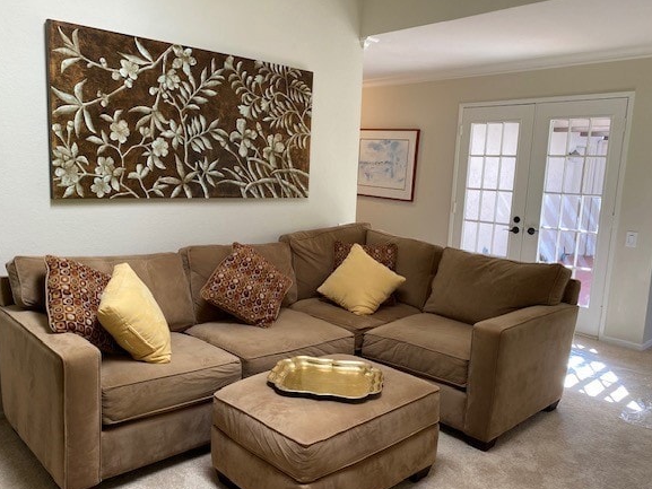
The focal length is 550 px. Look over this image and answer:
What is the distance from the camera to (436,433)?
7.91 ft

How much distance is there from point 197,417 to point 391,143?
424 centimetres

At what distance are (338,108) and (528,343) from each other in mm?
2288

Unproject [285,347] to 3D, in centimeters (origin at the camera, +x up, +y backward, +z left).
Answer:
(-52, -277, 21)

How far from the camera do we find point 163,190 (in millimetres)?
3220

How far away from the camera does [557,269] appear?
3.08 meters

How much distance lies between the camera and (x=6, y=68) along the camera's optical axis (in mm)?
2612

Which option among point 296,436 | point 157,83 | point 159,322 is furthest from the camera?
point 157,83

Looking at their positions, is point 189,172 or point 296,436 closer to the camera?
point 296,436

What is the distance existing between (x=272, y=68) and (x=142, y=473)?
257 centimetres

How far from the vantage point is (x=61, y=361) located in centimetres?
199

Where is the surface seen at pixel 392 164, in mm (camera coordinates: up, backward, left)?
(875, -6028, -726)

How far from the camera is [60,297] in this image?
92.6 inches

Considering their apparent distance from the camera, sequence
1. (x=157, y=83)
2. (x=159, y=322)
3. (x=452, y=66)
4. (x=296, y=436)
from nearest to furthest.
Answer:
(x=296, y=436) → (x=159, y=322) → (x=157, y=83) → (x=452, y=66)

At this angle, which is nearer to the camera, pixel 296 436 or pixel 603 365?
pixel 296 436

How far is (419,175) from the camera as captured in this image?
5796 mm

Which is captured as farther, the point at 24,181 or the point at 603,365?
the point at 603,365

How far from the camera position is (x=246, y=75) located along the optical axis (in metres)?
3.52

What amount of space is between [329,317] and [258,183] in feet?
3.47

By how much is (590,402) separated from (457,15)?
259 centimetres

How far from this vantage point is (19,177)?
271 cm

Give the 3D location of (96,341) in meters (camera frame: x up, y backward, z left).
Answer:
(-0.43, -2.40, 1.01)

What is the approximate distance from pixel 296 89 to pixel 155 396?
2.38 meters
